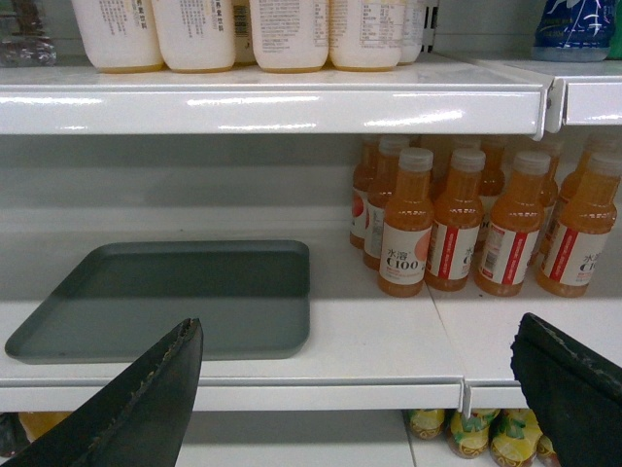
> Q: lateral offset of the bottles at (466, 224) from the end effector's fingertips. I need it in cm. Count right as positive.
17.1
> What forward advance puts the fingertips level with the bottles at (466, 224) in cm?
36.8
